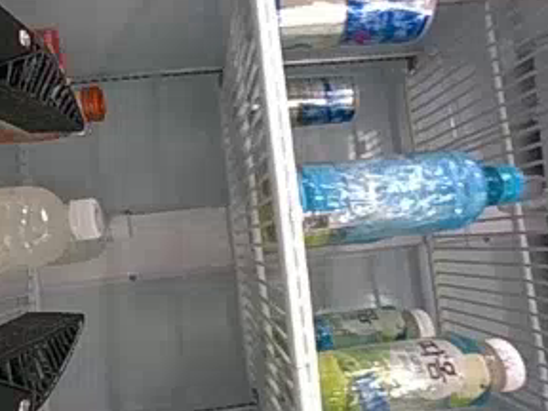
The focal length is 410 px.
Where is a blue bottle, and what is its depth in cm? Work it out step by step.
Location: (419, 195)
Edges: (409, 156), (416, 232)
Size in the image = √((416 - 409)² + (232 - 156)²) = 76 px
True size ≈ 5.9 cm
Distance = focal length · true size / size in the image = 410 · 5.9 / 76 = 31.8 cm
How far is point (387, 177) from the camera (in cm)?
30.4
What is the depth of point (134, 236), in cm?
58.0
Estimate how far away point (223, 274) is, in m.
0.59
